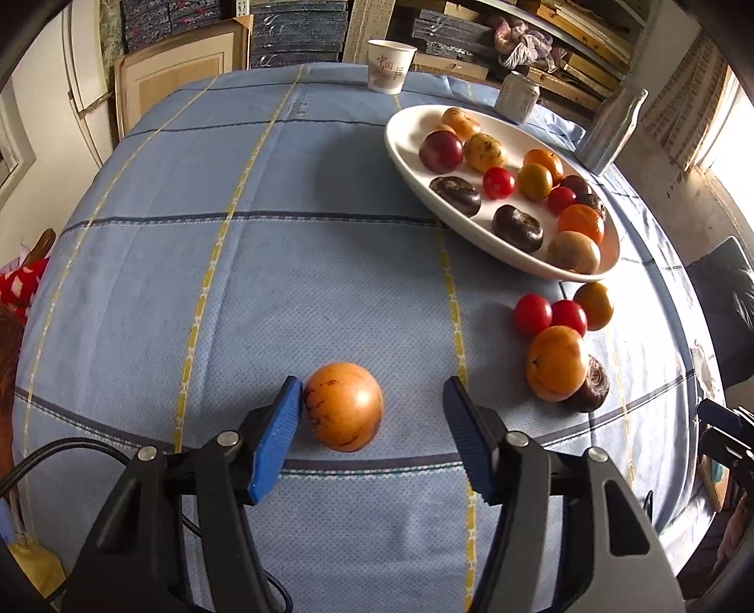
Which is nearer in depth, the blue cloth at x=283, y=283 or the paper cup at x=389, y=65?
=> blue cloth
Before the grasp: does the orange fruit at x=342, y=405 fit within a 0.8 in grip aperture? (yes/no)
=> No.
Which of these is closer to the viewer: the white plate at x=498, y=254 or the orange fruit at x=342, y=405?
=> orange fruit
